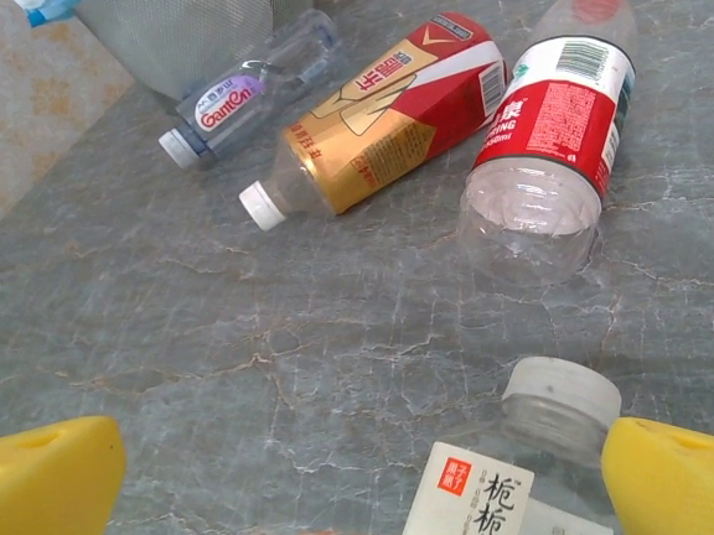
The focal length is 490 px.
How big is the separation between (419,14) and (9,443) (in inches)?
18.61

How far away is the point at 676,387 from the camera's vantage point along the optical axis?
0.194 meters

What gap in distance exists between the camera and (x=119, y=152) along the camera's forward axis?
52.7 centimetres

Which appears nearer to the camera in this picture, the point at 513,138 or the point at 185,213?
the point at 513,138

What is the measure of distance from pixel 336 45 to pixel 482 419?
34.9cm

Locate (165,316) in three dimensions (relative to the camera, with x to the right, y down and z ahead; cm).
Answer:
(-13.4, 3.4, 34.0)

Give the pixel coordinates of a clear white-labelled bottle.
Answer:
(524, 473)

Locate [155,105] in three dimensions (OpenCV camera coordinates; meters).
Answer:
(-0.237, -0.190, 0.566)

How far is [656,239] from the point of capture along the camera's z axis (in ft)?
0.764

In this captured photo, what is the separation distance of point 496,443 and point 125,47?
1.572 ft

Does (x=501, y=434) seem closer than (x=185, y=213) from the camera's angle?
Yes

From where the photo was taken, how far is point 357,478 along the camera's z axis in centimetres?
22.3

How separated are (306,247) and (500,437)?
0.188 metres

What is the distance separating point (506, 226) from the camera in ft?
0.701

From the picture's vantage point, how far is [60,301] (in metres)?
0.401

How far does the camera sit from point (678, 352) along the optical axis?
7.91 inches

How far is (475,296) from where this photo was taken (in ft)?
0.834
